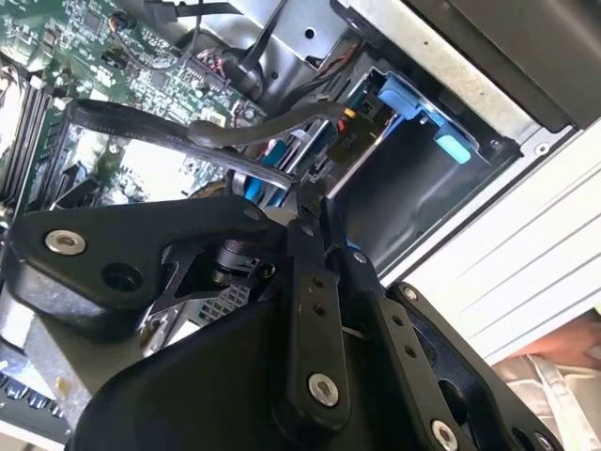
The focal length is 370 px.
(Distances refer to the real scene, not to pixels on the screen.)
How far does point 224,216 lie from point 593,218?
14.73 inches

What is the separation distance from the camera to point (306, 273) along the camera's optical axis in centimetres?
9.2

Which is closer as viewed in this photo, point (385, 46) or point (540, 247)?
point (385, 46)

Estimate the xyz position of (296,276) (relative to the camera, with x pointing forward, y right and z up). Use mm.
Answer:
(89, -1, -13)

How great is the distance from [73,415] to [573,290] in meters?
0.457

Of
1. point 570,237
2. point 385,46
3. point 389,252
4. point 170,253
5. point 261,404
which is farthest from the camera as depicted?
point 570,237

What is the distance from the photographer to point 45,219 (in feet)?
0.232

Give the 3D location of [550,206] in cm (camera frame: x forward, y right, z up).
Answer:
(33.6, 23.0, 1.7)

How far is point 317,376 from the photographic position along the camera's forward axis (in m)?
0.066

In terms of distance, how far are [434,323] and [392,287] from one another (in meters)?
0.017

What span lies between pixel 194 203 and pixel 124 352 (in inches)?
1.71

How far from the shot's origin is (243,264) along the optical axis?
0.106 metres

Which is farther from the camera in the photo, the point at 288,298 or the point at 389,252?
the point at 389,252

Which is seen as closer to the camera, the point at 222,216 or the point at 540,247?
the point at 222,216

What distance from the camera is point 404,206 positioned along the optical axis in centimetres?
21.6

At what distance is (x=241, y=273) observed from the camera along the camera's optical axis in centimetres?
10.7

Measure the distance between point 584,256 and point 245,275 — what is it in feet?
1.274

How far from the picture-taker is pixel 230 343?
73 mm

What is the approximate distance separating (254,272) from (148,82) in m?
0.246

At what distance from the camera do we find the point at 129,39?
276 millimetres

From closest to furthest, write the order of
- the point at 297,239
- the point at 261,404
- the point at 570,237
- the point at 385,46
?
the point at 261,404 → the point at 297,239 → the point at 385,46 → the point at 570,237

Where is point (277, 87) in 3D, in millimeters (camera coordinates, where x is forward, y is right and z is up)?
(294, -17, 108)

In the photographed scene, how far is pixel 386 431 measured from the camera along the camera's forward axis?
0.226ft
